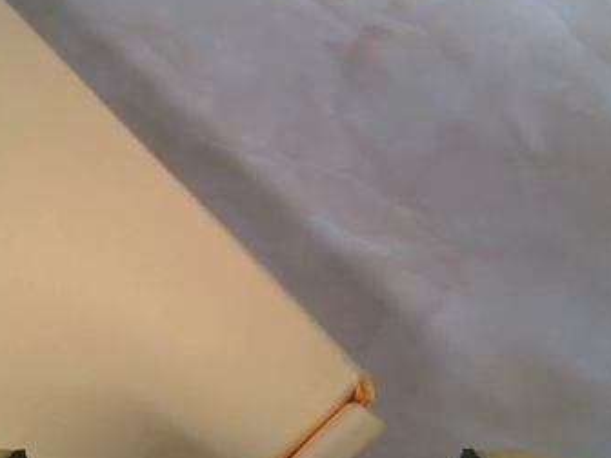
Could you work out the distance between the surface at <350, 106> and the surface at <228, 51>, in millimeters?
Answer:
About 37 mm
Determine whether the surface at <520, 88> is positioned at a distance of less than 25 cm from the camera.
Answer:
Yes
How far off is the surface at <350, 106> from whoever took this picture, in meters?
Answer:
About 0.19 m
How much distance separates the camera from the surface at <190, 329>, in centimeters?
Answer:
About 13 cm
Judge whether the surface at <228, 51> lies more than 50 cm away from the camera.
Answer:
No
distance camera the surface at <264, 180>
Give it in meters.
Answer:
About 0.18 m
